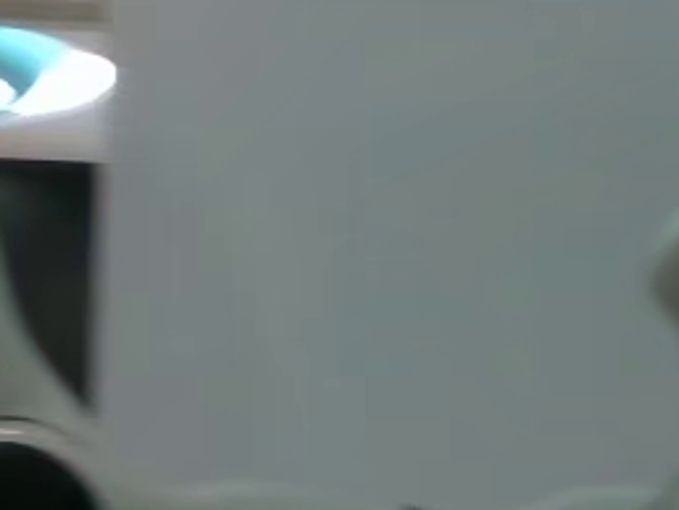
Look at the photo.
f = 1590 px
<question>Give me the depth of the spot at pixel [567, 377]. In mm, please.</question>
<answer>Around 788 mm</answer>
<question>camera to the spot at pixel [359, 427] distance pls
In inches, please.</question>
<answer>Around 32.1 in</answer>
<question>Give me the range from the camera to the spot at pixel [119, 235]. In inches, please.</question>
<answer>Around 33.9 in</answer>
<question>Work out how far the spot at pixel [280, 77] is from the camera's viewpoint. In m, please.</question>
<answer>Around 0.844 m</answer>
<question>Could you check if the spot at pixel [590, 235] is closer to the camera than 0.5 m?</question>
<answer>No</answer>
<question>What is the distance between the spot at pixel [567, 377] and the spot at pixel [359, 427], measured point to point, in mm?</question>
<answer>Around 110 mm</answer>
